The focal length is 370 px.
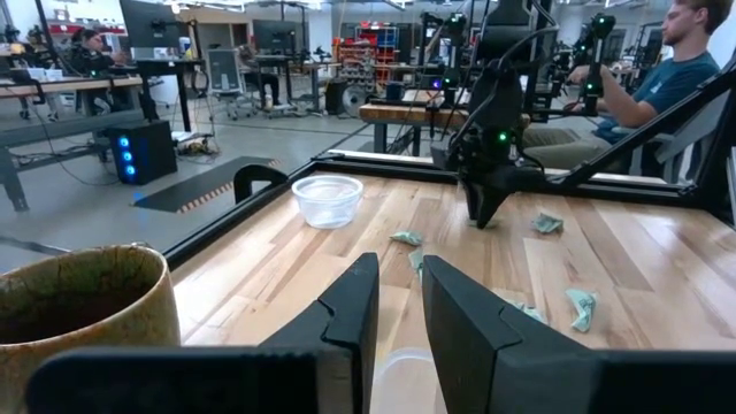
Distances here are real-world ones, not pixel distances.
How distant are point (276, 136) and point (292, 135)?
18.5 centimetres

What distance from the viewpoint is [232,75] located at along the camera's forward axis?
13.902 feet

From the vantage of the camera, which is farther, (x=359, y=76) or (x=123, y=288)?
(x=359, y=76)

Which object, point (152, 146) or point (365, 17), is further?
point (365, 17)

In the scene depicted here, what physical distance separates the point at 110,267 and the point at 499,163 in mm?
433

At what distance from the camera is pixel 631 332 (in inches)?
13.74

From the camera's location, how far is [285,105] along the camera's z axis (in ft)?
16.928

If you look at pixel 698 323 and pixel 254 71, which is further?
pixel 254 71

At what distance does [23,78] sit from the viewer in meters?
2.173

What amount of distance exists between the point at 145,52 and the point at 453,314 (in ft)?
13.183

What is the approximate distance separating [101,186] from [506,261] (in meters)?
3.711

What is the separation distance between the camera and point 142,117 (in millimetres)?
3590

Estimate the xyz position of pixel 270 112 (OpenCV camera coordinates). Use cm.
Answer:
(-138.9, -136.1, 516.4)

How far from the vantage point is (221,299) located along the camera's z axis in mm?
387

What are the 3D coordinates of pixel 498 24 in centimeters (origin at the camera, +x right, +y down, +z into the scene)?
(17.0, -24.7, 49.3)

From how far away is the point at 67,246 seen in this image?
224.2 centimetres

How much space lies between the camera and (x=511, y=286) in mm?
417
